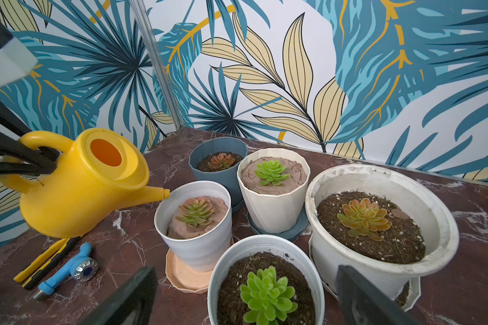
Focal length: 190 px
Q: Is the green succulent higher or lower than the gripper's aim point in the wrist camera, and by what distance in inches? Format: JSON Positive means up.
A: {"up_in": -4.9}
Q: How far is it, along the gripper's heading, from the fingertips to the white pot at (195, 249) in inches? Format: JSON
A: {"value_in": 5.8}
Q: Would you need to slide right to line up with the white pot? Format: JSON
A: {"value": false}
Q: Relative to my fingertips, how far to the side is the yellow watering can in inches? Format: JSON Use signs: + is left.
A: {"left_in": 7.7}
Q: Identify whether the green succulent is left or right of the gripper in the image. Format: JSON
A: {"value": "right"}
